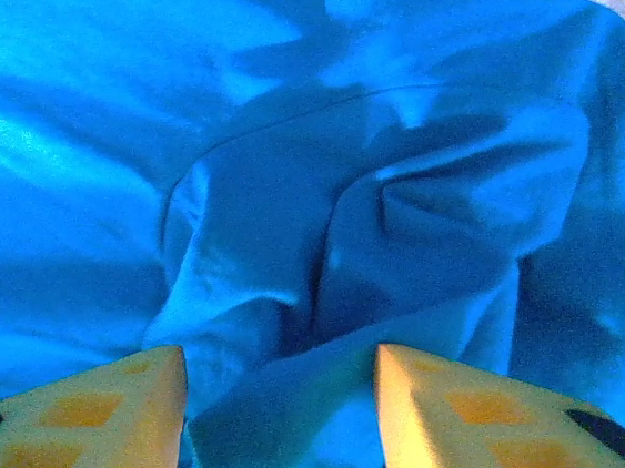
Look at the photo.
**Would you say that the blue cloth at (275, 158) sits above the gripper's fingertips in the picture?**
yes

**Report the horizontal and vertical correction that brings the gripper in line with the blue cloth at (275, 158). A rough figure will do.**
left: 0 centimeters / up: 3 centimeters

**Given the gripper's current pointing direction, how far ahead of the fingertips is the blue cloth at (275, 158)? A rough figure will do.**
4 centimeters

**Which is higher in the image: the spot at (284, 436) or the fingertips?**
the fingertips

